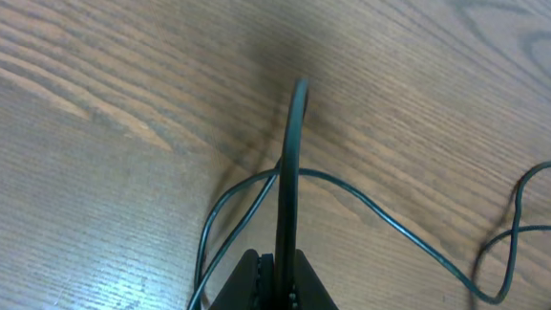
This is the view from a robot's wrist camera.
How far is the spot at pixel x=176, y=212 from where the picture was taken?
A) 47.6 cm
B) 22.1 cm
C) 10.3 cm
B)
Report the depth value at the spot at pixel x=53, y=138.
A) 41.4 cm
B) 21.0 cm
B)
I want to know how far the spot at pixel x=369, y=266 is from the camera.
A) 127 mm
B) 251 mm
B)
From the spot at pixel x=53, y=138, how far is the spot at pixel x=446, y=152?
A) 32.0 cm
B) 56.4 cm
A)
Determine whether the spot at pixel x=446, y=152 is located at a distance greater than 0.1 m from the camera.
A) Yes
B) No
A)
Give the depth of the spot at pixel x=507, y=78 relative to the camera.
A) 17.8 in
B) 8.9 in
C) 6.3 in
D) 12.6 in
D)
